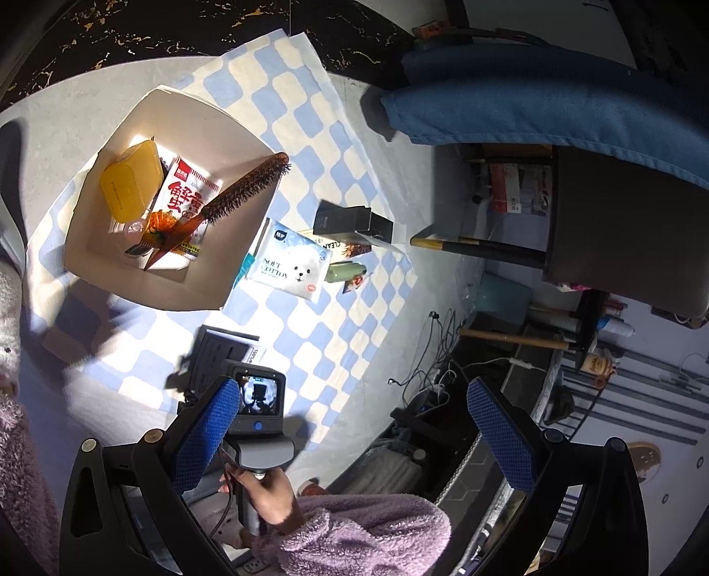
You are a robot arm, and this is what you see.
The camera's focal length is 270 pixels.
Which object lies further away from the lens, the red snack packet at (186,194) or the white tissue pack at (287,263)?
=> I think the white tissue pack.
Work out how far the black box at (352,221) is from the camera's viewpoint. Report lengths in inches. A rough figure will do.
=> I'd say 14 in.
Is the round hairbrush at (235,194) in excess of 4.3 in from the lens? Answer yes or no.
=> Yes
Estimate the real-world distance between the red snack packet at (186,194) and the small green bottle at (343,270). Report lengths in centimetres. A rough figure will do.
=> It comes to 28 cm.
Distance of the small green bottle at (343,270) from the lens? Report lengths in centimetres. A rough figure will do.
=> Roughly 46 cm from the viewpoint.
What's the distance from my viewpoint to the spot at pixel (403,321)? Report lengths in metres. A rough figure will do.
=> I'd estimate 0.75 m.
